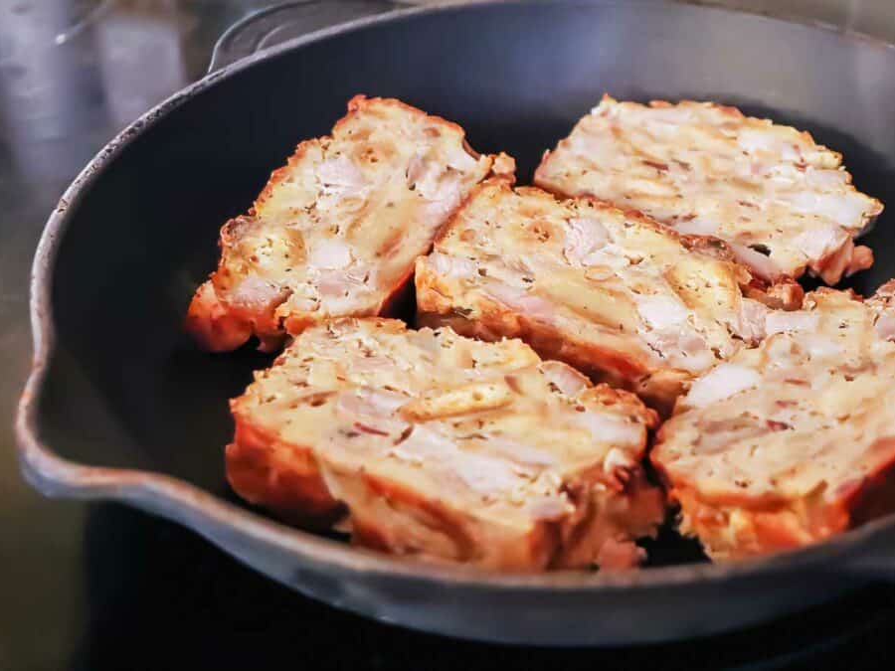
Q1. Given the point at 110,229 and the slice of meat loaf at 446,450, return the one farther from the camera.
(a) the slice of meat loaf at 446,450
(b) the point at 110,229
A1. b

Q2. Checking: how far is the point at 762,406 from my camera right now?
(a) 386 mm
(b) 101 mm
(c) 198 mm
(d) 52 mm
A2. a

Q3. Tell me how far into the scene the point at 704,406 sits, measured from the camera.
(a) 127 mm
(b) 222 mm
(c) 391 mm
A3. c

Q4. How far away does the point at 613,321 sit from the point where this was shot?
(a) 88 mm
(b) 922 mm
(c) 193 mm
(d) 421 mm
A4. d

